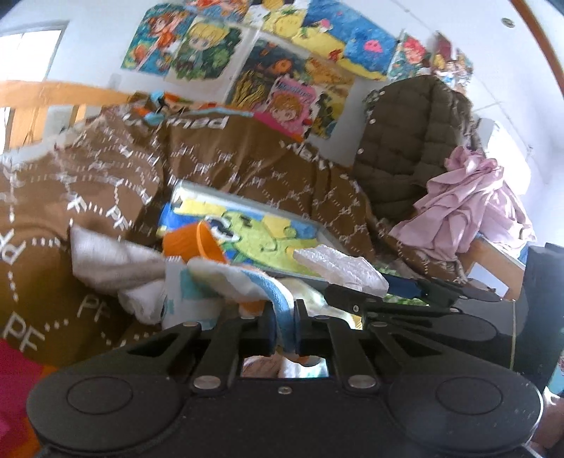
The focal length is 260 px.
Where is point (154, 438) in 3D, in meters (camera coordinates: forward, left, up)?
(0.037, 0.026, -0.040)

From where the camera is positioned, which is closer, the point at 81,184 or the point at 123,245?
the point at 123,245

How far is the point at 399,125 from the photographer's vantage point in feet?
2.870

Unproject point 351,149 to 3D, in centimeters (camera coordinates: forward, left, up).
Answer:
(127.0, -34.1, 47.8)

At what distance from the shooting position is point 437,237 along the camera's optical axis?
0.640 metres

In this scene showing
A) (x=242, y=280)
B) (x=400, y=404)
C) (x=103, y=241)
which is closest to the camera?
(x=400, y=404)

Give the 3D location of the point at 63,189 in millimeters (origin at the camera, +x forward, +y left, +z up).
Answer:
(208, 244, 58)

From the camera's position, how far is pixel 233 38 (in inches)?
35.78

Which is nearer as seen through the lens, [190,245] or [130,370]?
[130,370]

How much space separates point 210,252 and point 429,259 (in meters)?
0.597

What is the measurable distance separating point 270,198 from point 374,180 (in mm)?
474

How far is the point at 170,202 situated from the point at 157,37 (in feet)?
3.446

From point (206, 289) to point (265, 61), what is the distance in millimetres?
1188

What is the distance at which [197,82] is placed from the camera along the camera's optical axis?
97.2 cm

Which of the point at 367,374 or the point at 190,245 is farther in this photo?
the point at 190,245

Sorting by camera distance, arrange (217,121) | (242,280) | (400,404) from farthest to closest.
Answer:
(217,121) → (242,280) → (400,404)

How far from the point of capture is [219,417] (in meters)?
0.047

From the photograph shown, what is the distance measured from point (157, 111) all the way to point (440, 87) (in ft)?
3.572

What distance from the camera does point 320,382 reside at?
0.060m

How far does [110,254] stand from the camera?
0.656ft

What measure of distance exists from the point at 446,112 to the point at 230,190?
32.55 inches

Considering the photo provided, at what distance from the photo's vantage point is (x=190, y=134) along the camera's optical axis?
626 millimetres

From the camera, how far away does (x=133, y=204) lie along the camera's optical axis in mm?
328
